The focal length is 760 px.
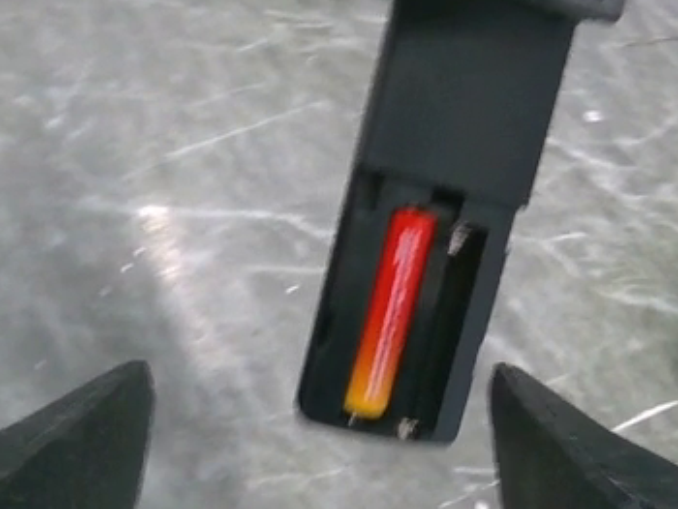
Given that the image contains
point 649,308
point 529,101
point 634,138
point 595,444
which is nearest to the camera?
point 595,444

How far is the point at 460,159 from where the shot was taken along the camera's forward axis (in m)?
0.154

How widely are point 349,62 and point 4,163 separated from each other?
0.197 meters

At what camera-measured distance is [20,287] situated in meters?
0.351

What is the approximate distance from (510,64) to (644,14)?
0.440 metres

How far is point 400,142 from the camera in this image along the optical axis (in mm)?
152

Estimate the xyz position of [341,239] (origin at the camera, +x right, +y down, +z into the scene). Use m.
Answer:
(0.001, -0.003, 0.156)

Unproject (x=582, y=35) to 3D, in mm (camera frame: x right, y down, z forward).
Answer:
(161, -145, 510)

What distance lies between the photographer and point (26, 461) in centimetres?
9.5

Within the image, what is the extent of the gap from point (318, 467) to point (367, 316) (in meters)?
0.216

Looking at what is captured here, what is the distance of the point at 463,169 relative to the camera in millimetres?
155

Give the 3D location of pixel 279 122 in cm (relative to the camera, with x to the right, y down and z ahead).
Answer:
(-3.2, -7.2, 42.2)

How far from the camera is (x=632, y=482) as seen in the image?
8.6cm

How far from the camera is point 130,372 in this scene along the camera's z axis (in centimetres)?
14.0

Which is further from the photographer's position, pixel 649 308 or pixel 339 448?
pixel 649 308

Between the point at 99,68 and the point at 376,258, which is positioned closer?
the point at 376,258

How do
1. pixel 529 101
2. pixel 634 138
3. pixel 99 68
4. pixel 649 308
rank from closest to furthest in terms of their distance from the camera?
1. pixel 529 101
2. pixel 99 68
3. pixel 649 308
4. pixel 634 138

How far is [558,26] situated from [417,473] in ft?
0.851

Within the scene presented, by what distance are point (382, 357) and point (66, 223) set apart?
0.256m

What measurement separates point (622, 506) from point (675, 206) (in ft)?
1.433

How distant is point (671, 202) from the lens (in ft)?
1.557

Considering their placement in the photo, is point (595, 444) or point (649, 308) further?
point (649, 308)

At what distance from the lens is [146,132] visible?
398 mm
